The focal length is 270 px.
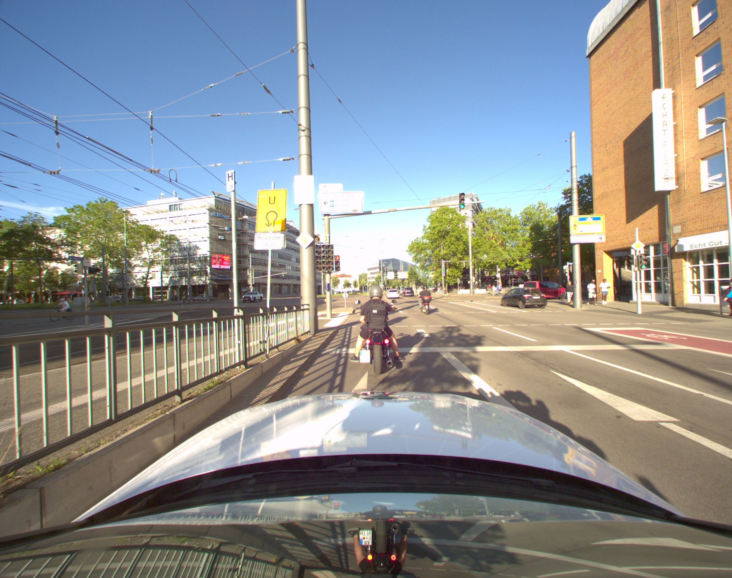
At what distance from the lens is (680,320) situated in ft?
37.8

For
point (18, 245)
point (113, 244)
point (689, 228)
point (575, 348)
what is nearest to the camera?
point (575, 348)

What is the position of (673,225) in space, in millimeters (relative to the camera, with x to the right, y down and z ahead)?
(17519, -3536, 15894)

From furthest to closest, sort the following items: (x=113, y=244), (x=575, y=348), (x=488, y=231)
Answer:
(x=488, y=231), (x=113, y=244), (x=575, y=348)

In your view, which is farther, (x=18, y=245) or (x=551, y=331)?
(x=18, y=245)

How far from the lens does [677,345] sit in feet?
22.6

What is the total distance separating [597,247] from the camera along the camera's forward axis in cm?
2142

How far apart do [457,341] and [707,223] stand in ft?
56.1

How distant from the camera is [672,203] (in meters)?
15.9

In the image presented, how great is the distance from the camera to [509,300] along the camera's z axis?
21.0 m

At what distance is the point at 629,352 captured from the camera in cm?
625

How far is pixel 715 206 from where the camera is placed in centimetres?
1390

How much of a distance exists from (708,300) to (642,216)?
6.18m

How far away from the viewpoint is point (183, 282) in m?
66.4

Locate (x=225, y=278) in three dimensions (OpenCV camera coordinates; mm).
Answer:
(-36190, -2184, 68072)

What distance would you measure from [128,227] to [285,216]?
205 feet

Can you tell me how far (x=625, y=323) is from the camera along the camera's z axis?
1091cm

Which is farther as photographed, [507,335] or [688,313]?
[688,313]

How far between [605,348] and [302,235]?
881cm

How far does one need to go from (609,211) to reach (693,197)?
17.8ft

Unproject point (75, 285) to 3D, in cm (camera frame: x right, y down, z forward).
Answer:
(-8246, -47, 7632)

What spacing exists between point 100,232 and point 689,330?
245ft

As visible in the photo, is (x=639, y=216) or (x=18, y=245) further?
(x=18, y=245)
